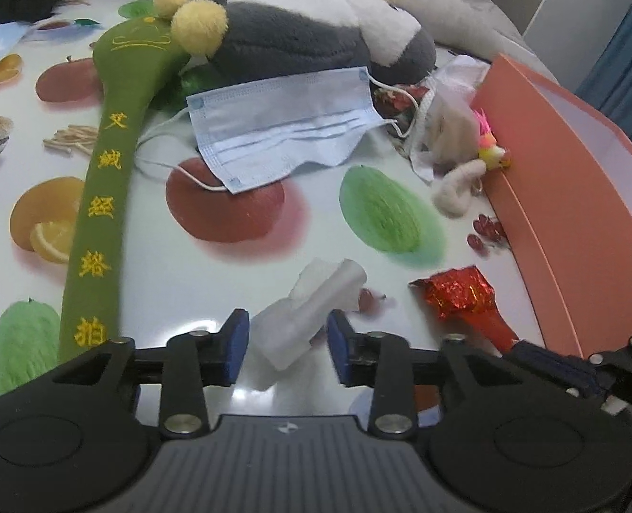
is there a crumpled white tissue wad here
Answer yes or no.
=> Yes.
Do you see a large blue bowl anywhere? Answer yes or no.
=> No.
Where in the image do you see a long green fabric massage stick, and how far from the camera (in mm)?
=> column 99, row 202, 174 millimetres
Between the pale blue pleated face mask located at column 285, row 126 and the spot at column 101, row 363, which is further from where the shot was taken?
=> The pale blue pleated face mask located at column 285, row 126.
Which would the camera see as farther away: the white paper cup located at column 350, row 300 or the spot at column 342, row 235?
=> This image doesn't seem to have a white paper cup in it.
